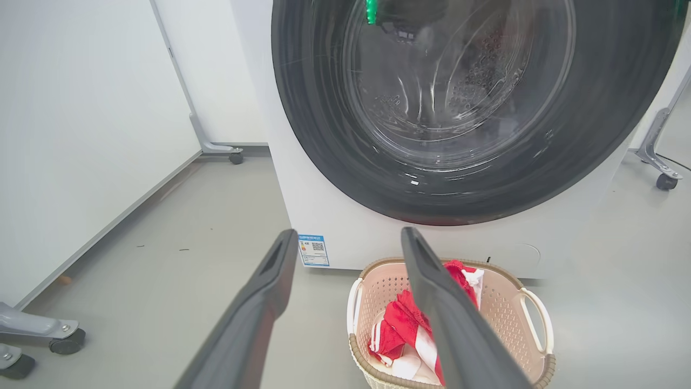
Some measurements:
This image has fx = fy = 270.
Prompt: Could you check if point (265,228) is closer to the camera than 39 cm? Return a boolean.
Response: false

Prompt: Need the closer of point (217,222) and point (312,15) to the camera.
Response: point (312,15)

Prompt: distance from camera to point (128,18)? Roughly is fine.
Response: 80 cm

Prompt: Verify: point (620,233) has smaller depth from the camera than point (199,169). Return a boolean.
Response: true

Prompt: More than 80 cm between the camera and point (340,146)? Return a boolean.
Response: false

